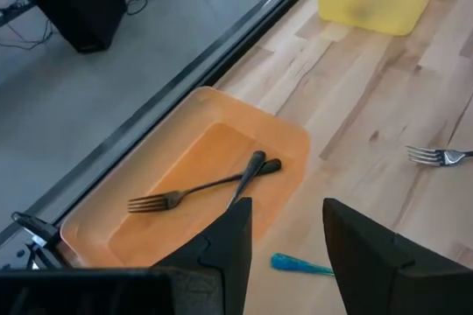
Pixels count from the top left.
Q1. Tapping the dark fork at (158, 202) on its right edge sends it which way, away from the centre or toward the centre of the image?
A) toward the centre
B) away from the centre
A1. B) away from the centre

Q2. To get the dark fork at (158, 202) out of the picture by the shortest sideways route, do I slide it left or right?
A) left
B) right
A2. A) left

